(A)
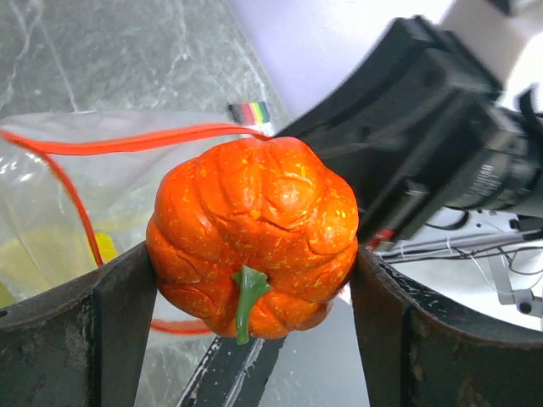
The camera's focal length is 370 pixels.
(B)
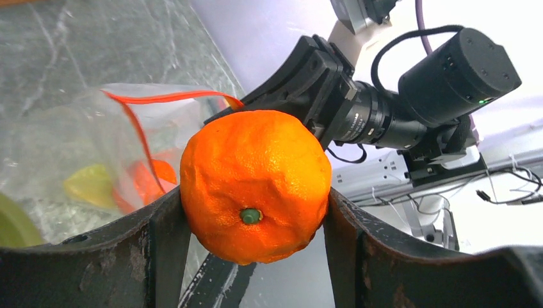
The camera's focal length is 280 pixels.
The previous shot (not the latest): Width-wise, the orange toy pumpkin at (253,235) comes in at 7.0cm.
